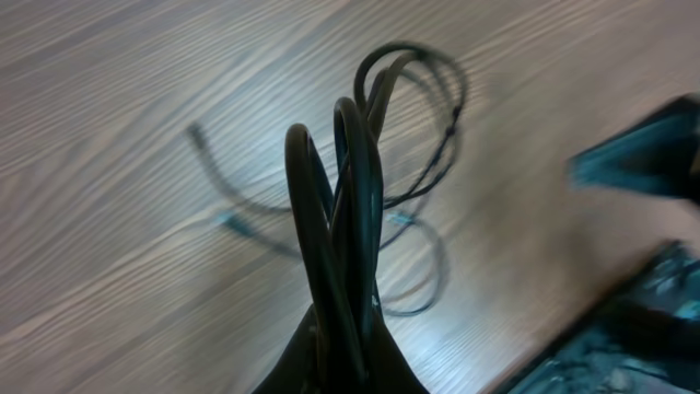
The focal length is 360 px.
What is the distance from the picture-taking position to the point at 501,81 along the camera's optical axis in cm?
44.2

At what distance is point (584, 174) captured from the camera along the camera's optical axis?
223mm

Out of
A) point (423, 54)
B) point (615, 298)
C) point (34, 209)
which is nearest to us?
point (34, 209)

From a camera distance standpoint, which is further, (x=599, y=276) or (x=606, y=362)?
(x=599, y=276)

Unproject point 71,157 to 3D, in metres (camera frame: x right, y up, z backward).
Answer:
(-0.274, 0.040, -0.344)

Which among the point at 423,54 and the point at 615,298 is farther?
the point at 615,298

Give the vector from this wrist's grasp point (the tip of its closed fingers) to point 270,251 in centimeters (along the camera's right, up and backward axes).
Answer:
(-8.5, -2.4, -28.6)

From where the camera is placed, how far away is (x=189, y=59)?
1.206ft

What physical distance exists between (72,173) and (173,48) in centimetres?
15.9

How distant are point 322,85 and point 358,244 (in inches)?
13.76

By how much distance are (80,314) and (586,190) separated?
0.60 meters

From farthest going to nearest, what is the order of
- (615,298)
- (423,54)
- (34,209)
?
(615,298), (423,54), (34,209)

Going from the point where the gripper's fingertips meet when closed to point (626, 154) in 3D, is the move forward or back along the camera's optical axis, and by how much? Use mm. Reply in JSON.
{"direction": "forward", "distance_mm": 122}

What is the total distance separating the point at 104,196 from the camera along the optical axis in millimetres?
349

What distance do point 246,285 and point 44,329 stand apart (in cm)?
19.0

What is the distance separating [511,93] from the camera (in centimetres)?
44.4

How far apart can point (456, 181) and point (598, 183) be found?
20.4 cm

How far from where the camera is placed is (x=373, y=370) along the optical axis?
66 mm

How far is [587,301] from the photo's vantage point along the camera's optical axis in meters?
0.47

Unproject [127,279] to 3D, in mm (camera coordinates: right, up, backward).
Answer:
(-224, -82, -353)

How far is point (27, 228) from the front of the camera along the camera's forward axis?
0.34 m

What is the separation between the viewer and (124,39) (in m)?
0.36

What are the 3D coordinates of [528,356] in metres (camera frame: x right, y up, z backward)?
(0.224, -0.201, -0.446)

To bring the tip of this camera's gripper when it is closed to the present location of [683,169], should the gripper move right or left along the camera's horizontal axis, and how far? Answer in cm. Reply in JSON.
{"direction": "right", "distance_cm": 20.8}

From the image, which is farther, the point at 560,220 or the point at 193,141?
the point at 560,220

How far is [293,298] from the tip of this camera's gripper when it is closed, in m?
0.31

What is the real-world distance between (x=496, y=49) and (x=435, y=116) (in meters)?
0.12
